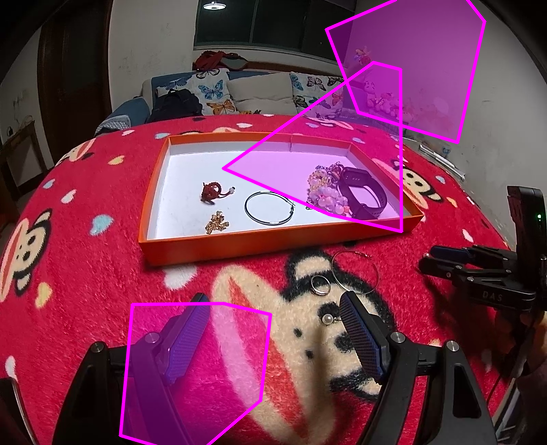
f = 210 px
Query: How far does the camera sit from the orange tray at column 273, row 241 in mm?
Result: About 161 mm.
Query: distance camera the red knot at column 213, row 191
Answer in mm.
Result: About 199 mm.
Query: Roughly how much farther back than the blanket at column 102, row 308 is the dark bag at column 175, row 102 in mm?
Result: About 976 mm.
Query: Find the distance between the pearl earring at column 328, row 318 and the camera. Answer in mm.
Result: About 138 mm.
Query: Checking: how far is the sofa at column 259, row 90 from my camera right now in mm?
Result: About 1423 mm.
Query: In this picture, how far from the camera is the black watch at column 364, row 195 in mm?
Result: About 263 mm.
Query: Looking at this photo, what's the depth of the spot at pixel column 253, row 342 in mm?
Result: About 125 mm.
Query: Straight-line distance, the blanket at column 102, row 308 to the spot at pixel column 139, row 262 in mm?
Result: About 52 mm.
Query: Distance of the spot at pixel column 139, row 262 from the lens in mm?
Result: About 149 mm.
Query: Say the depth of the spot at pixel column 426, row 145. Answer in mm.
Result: About 1394 mm.
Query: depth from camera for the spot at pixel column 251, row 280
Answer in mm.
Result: About 156 mm.
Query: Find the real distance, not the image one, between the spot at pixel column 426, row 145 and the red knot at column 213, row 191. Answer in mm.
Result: About 2035 mm.
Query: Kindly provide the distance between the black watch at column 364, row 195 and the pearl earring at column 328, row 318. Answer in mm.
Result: About 190 mm.
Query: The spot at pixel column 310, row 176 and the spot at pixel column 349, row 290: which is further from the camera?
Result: The spot at pixel column 310, row 176.
